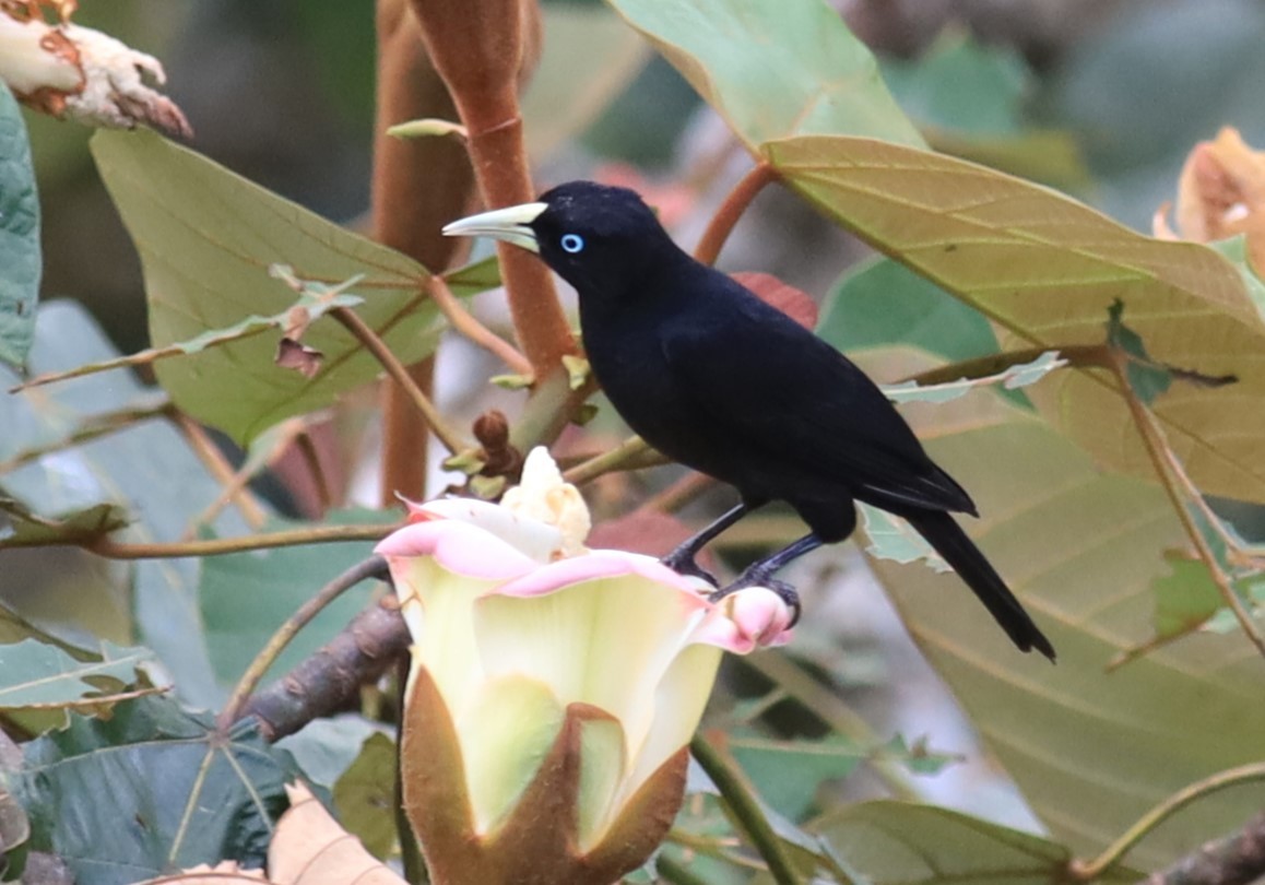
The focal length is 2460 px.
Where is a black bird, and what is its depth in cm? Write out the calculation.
Location: (743, 389)
Opposite edges: (515, 207), (1051, 652)
Apparent size = √((1051 − 515)² + (652 − 207)²) = 697 px
True size ≈ 21.1 cm
Depth = focal length × true size ÷ apparent size = 2460 × 21.1 ÷ 697 = 74.5 cm
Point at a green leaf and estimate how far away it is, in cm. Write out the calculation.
Location: (232, 282)
Opposite edges: (93, 153), (376, 376)
Apparent size = √((376 − 93)² + (376 − 153)²) = 360 px
True size ≈ 10.4 cm
Depth = focal length × true size ÷ apparent size = 2460 × 10.4 ÷ 360 = 71.1 cm
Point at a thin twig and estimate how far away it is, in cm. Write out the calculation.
Location: (232, 543)
Opposite edges: (32, 546), (397, 526)
Apparent size = √((397 − 32)² + (546 − 526)²) = 366 px
True size ≈ 9.6 cm
Depth = focal length × true size ÷ apparent size = 2460 × 9.6 ÷ 366 = 64.5 cm
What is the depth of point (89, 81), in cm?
63.4
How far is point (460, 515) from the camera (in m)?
0.530
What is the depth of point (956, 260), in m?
0.687
